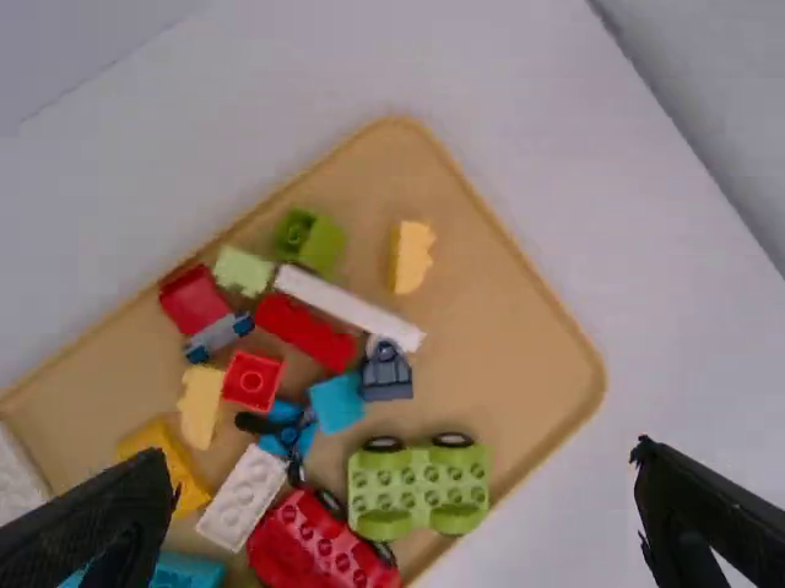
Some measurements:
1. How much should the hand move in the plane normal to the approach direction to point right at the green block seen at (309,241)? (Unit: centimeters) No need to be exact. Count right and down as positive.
-6, 3
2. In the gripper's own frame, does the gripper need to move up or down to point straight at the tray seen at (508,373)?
down
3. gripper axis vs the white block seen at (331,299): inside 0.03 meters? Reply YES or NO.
NO
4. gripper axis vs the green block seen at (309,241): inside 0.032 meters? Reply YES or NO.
NO
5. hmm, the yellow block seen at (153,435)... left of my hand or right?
left
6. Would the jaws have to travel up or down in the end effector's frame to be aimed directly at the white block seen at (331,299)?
down
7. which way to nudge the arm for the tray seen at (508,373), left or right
right
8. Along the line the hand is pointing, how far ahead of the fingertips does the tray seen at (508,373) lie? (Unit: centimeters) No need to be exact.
22
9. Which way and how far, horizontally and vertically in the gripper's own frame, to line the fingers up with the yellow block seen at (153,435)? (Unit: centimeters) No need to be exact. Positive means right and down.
-16, 14
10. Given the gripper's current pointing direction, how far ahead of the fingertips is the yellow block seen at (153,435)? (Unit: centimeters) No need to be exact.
16
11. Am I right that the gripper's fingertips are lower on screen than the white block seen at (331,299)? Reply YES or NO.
YES
